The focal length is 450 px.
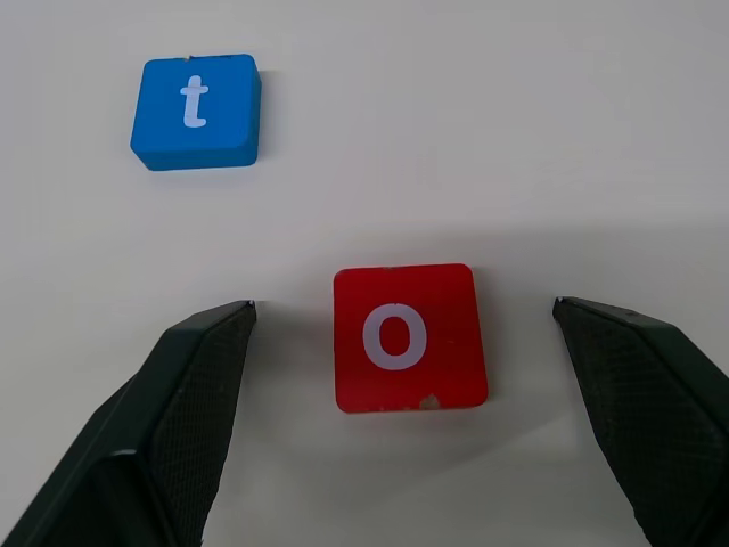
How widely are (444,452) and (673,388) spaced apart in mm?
47

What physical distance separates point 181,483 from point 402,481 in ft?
0.156

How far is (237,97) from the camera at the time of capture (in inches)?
4.65

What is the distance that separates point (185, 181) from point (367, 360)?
0.071 metres

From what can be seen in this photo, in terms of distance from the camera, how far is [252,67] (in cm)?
12.1

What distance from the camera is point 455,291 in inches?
3.87

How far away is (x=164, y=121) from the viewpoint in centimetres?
11.6

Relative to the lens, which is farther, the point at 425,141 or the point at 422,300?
the point at 425,141

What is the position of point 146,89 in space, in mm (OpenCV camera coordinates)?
(-56, -49, 118)

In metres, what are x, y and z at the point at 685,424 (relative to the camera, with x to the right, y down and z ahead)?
(0.046, 0.021, 0.062)

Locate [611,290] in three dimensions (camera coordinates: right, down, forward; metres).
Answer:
(0.061, 0.004, 0.106)

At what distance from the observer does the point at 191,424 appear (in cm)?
6.7

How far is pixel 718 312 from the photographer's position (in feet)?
0.344

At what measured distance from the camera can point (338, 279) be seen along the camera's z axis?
3.91 inches

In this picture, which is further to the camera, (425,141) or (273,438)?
(425,141)

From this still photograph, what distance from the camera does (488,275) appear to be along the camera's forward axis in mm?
109

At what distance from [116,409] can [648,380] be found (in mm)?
79

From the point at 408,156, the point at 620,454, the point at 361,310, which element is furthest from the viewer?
the point at 408,156

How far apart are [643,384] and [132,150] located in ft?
0.401

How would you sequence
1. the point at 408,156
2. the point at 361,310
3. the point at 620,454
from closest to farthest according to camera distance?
the point at 620,454 < the point at 361,310 < the point at 408,156

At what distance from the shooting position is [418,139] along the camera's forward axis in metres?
0.123

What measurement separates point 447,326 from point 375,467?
33mm
